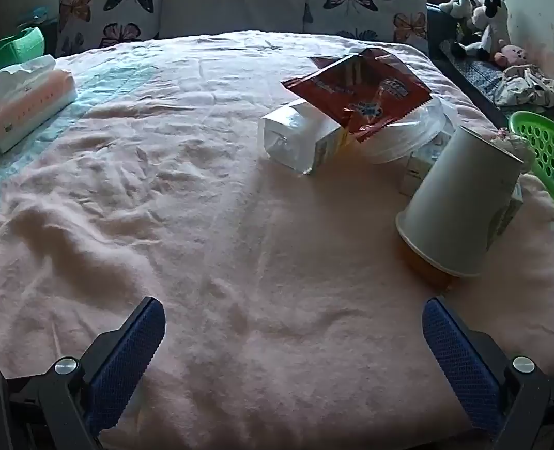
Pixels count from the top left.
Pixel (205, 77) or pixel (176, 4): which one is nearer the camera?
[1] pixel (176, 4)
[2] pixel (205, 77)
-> [2] pixel (205, 77)
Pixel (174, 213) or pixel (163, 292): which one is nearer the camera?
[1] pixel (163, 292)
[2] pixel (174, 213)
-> [1] pixel (163, 292)
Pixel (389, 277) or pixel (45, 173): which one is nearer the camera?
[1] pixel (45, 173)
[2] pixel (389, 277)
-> [2] pixel (389, 277)
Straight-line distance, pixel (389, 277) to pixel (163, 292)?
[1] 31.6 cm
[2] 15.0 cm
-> [2] 15.0 cm
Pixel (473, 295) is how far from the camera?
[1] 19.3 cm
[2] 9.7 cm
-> [1] 19.3 cm
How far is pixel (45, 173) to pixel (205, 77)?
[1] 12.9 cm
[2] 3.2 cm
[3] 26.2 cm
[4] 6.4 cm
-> [3] 26.2 cm
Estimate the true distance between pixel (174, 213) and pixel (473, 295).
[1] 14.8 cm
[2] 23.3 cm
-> [2] 23.3 cm
